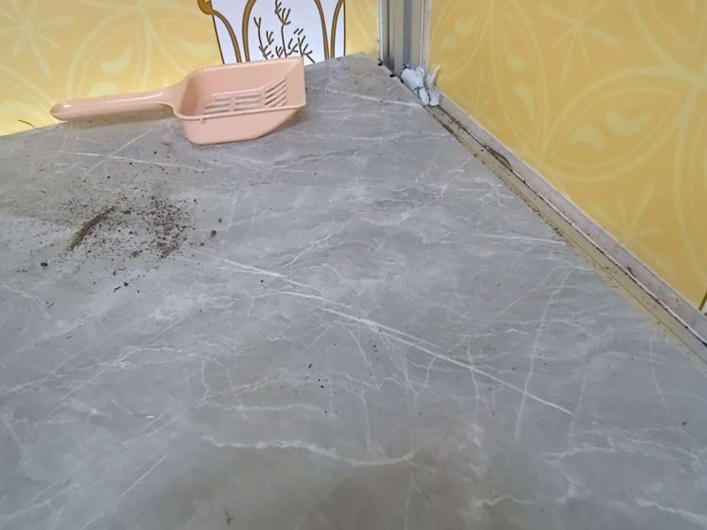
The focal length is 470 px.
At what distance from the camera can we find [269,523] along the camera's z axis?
0.164 metres

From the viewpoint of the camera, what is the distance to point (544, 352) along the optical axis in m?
0.214

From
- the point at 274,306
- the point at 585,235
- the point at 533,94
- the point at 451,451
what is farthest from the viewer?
the point at 533,94

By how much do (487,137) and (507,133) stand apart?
1.7 centimetres

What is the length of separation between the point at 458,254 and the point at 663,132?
14.1 centimetres

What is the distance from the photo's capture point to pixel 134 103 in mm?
376

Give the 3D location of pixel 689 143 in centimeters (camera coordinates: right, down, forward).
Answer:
(18.7, -6.2, 27.2)

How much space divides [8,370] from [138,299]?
67 mm

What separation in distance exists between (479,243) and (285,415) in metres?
0.143

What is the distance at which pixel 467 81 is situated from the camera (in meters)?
0.448

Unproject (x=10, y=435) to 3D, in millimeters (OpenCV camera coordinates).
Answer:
(-148, 69, 194)

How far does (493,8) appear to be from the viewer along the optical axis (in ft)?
1.292

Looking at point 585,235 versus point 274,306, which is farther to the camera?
point 585,235

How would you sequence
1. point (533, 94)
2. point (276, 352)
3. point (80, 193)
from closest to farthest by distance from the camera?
1. point (276, 352)
2. point (80, 193)
3. point (533, 94)

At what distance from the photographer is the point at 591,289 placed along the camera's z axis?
24.1 cm

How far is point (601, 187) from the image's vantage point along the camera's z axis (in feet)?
1.101

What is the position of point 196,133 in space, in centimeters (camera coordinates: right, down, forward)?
(-11.7, -9.0, 35.7)

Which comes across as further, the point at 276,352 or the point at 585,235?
the point at 585,235

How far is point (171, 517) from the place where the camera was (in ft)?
0.547

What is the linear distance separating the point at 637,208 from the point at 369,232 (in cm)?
17.8

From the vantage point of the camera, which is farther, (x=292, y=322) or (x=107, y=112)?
(x=107, y=112)

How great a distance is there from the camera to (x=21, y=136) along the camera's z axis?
395 mm

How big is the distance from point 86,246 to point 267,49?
26.6cm
